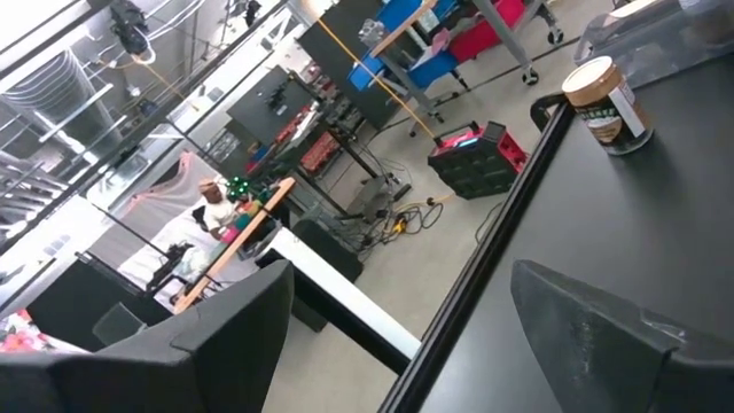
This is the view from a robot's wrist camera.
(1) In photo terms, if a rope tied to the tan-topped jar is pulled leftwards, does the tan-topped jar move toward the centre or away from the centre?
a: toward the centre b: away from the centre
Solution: a
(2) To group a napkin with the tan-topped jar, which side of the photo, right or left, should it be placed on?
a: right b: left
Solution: a
